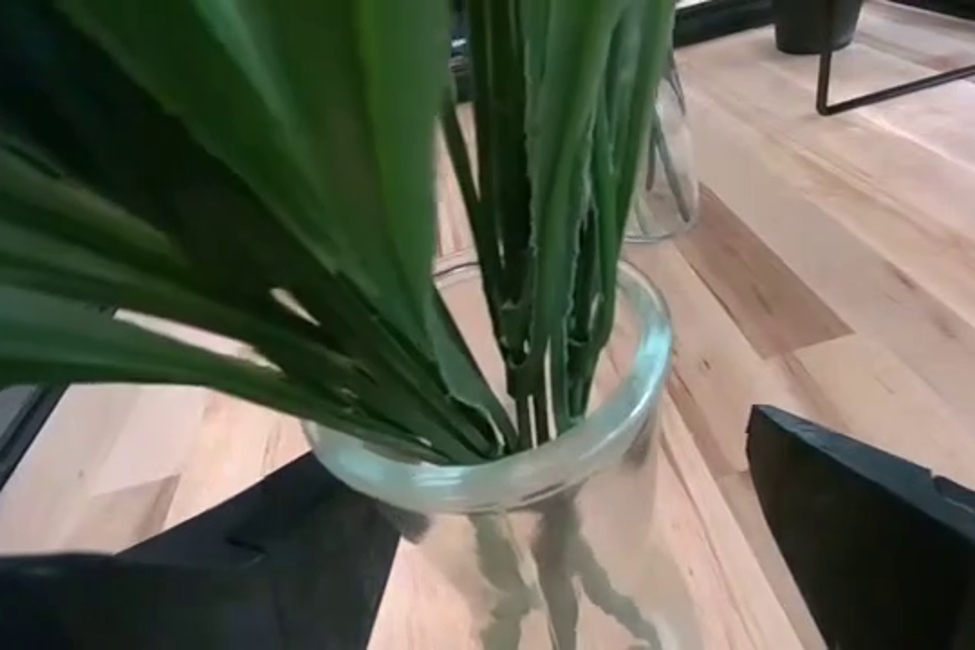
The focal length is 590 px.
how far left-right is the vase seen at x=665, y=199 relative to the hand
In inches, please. Looks like 2.7 inches to the right.
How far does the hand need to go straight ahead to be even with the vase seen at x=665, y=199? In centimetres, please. 27.1 centimetres ahead.
